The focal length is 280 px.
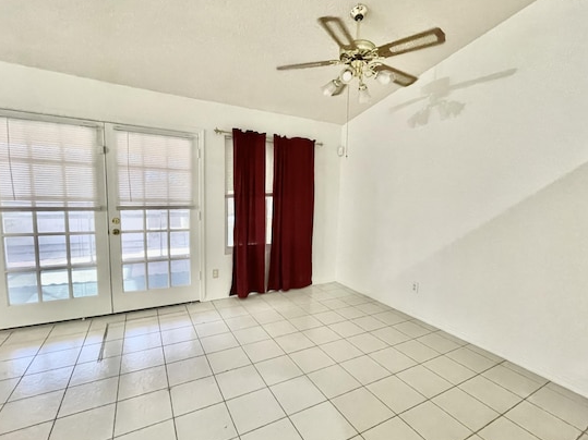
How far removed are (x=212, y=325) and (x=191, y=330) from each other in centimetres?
21

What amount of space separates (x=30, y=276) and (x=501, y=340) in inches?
179

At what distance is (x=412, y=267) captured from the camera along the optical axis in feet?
10.6

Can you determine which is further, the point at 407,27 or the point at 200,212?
the point at 200,212

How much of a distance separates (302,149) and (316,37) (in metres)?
1.63

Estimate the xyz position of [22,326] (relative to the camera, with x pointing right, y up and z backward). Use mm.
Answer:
(-2732, -1079, -2827)

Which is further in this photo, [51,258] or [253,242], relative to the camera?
[253,242]

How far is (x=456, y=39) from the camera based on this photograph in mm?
2599

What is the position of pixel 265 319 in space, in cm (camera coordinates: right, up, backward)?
(-32, -114, -312)

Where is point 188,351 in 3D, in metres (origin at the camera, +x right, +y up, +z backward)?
(-0.95, -1.19, -2.48)

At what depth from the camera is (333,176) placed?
441 cm

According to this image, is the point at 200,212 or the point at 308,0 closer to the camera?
the point at 308,0

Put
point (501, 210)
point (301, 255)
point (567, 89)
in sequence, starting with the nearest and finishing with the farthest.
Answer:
1. point (567, 89)
2. point (501, 210)
3. point (301, 255)

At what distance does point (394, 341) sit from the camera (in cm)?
269

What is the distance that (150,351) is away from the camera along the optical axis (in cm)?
246

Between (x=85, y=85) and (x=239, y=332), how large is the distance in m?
2.94

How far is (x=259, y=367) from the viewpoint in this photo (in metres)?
2.23

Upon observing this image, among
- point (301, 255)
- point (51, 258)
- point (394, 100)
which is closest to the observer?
point (51, 258)

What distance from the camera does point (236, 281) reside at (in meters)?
3.74

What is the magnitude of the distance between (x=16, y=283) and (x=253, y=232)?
2.42 m

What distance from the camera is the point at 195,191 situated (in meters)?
3.45

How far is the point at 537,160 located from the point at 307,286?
3.14m

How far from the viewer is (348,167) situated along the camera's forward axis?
4.29 m
